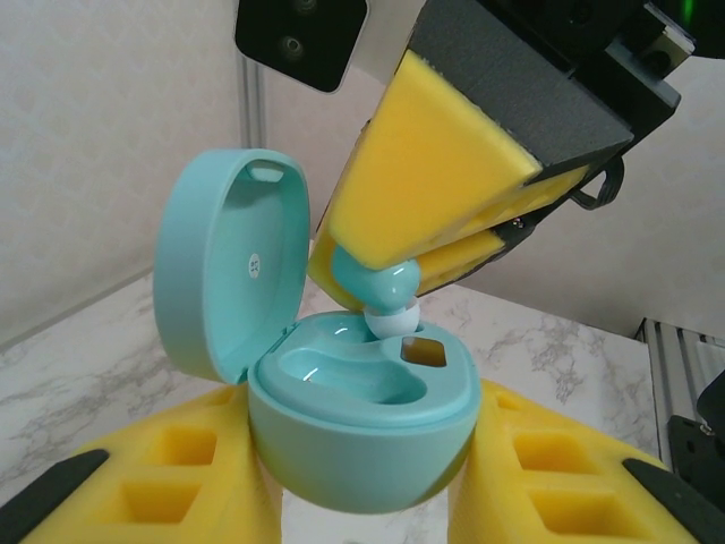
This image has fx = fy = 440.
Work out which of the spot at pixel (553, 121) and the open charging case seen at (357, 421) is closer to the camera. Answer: The open charging case seen at (357, 421)
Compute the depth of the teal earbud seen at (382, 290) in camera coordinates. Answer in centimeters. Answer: Roughly 9.4 cm
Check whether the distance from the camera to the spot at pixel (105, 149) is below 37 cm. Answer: Nope
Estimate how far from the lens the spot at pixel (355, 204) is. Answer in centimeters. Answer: Roughly 8.9 cm
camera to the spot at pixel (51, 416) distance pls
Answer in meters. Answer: Roughly 0.442 m
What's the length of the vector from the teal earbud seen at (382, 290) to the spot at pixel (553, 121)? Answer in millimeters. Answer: Roughly 50 mm
